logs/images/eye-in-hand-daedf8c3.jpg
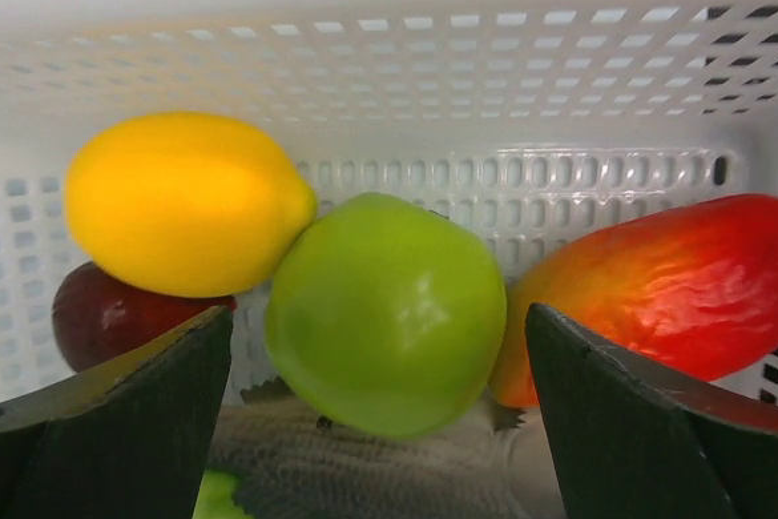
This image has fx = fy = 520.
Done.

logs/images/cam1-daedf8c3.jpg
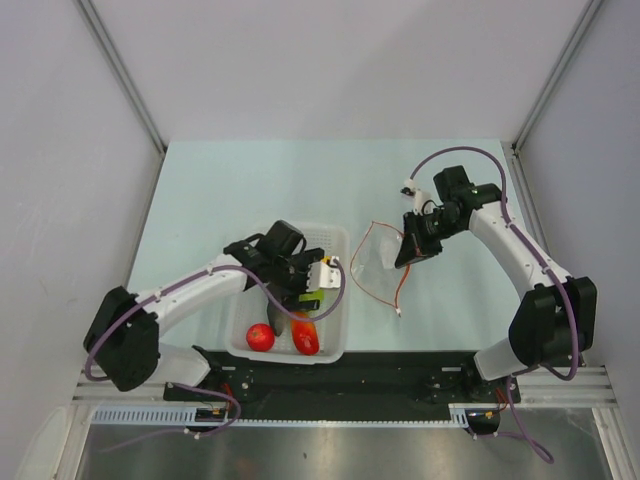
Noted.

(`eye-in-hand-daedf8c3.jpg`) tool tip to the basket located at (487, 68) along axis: 5 cm.
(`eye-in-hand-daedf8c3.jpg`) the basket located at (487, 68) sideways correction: 3 cm right.
